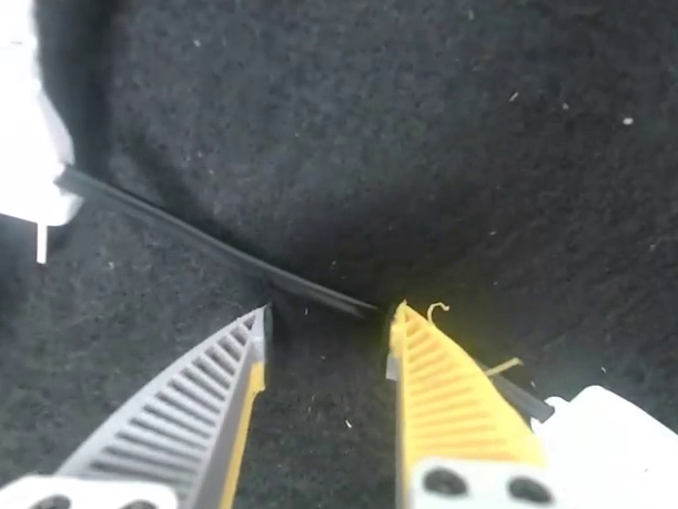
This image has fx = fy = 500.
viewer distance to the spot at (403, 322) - 114 millimeters.
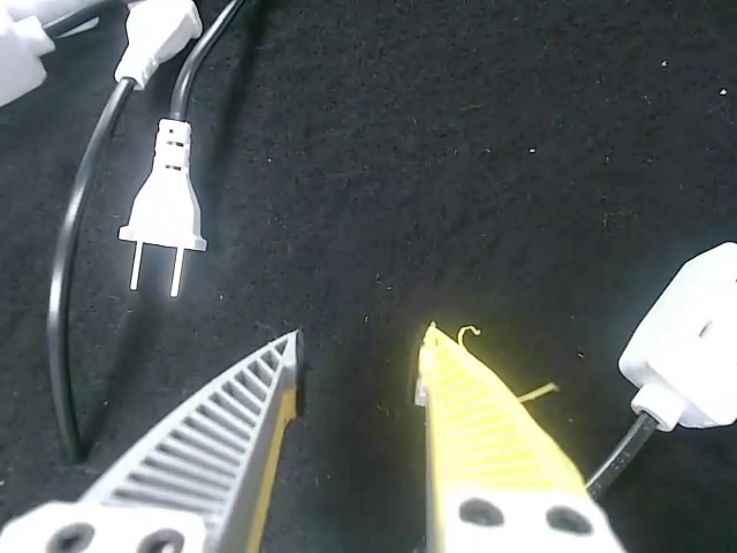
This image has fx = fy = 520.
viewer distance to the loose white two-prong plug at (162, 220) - 154 millimeters.
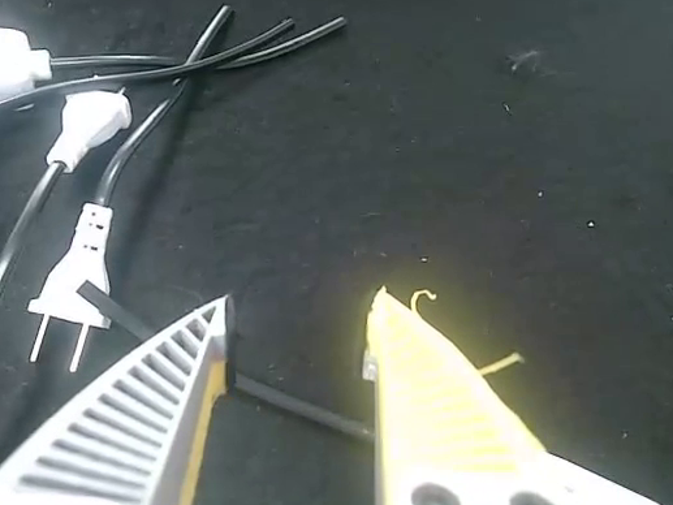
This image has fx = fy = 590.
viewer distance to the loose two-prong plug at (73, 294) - 178 millimeters.
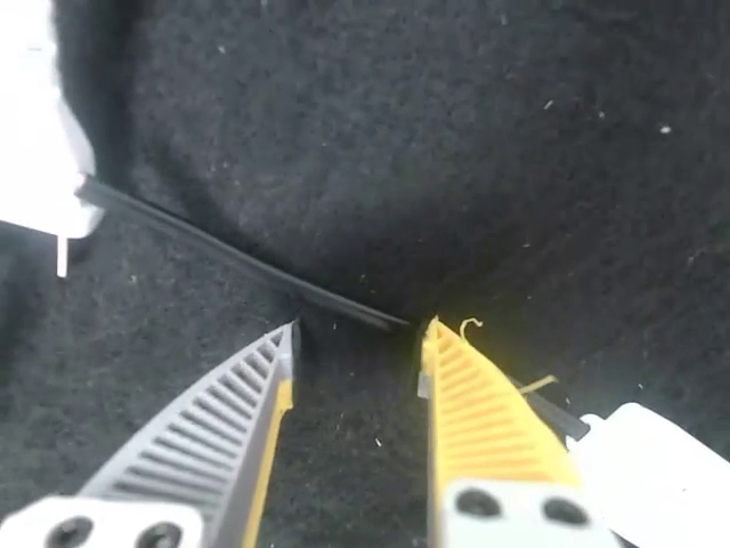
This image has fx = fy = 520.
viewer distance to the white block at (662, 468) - 135 millimeters.
